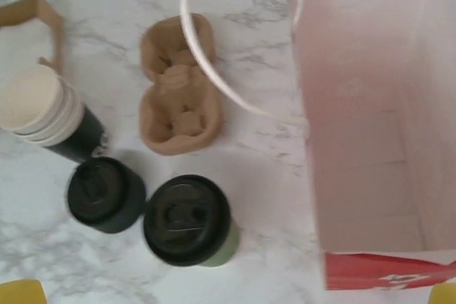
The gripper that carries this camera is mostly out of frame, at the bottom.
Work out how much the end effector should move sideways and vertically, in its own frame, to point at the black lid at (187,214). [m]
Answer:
The alignment correction needed for the black lid at (187,214) in the gripper's own frame is 0.046 metres to the left and 0.131 metres down.
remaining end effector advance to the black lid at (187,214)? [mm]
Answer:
Measured along the approach axis, the fingertips are short of the black lid at (187,214) by 232 millimetres.
